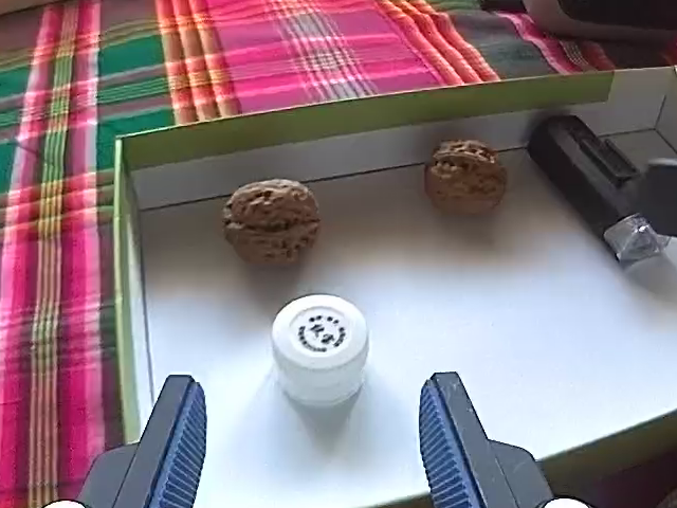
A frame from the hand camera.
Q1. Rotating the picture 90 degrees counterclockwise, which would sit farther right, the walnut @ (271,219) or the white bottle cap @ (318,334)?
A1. The white bottle cap.

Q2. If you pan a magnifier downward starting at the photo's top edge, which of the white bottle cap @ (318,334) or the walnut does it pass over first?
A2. The walnut.

